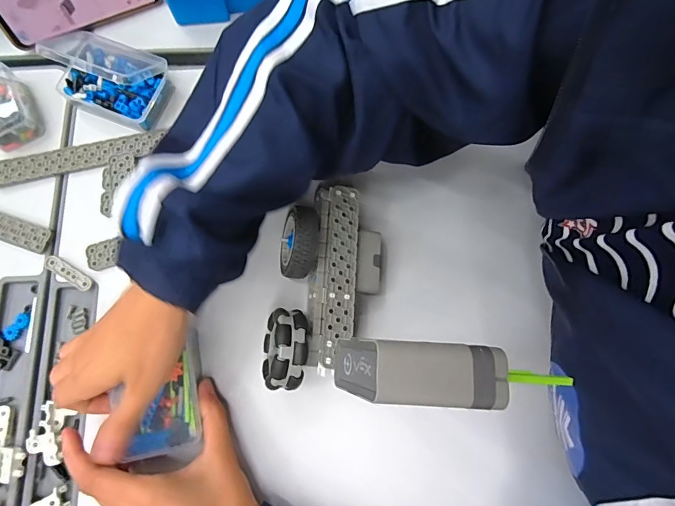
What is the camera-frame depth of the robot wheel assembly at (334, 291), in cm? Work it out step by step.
Opposite edges: (331, 185), (295, 389)
Real size parallel to the image plane ≈ 17.5 cm
Size in pixels = √((331 − 295)² + (389 − 185)²) = 207 px
Focal length ≈ 410 px
Depth = focal length × real size ÷ size in pixels = 410 × 17.5 ÷ 207 = 34.7 cm
